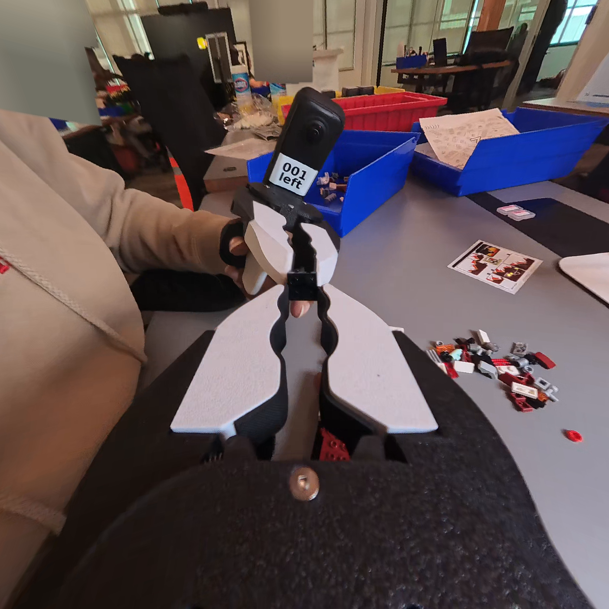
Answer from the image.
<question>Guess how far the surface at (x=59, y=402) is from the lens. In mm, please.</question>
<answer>Approx. 181 millimeters</answer>
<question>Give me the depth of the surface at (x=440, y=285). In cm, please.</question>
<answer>Approx. 32.9 centimeters</answer>
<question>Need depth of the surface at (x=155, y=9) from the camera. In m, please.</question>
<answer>Approx. 4.458 meters</answer>
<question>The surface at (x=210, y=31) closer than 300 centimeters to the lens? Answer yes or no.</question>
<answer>No</answer>
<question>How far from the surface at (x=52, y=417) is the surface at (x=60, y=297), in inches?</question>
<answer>Approx. 3.4 inches</answer>
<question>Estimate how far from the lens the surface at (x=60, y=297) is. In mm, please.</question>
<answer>Approx. 195 millimeters</answer>
